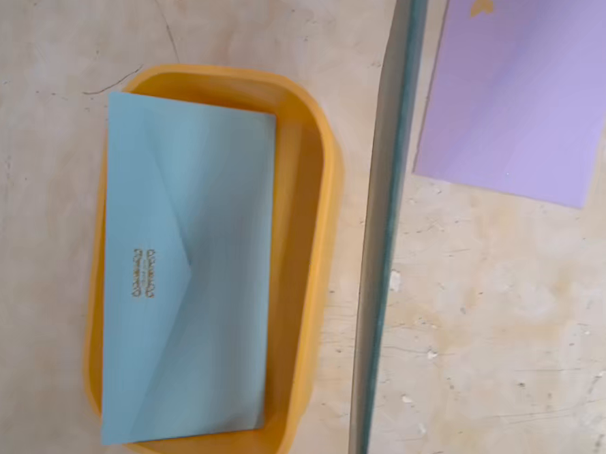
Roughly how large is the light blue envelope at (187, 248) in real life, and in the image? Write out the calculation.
Real size ≈ 21.5 cm
Opposite edges: (182, 436), (192, 103)
Apparent size = √((192 - 182)² + (436 - 103)²) = 333 px
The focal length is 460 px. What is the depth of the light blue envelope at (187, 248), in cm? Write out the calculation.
Depth = focal length × real size / apparent size = 460 × 21.5 / 333 = 29.7 cm
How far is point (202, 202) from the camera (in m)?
0.31
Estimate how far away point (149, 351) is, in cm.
30.8
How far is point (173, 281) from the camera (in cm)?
30.6
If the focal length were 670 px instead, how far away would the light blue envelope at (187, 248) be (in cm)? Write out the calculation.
Depth = focal length × real size / apparent size = 670 × 21.5 / 333 = 43.3 cm
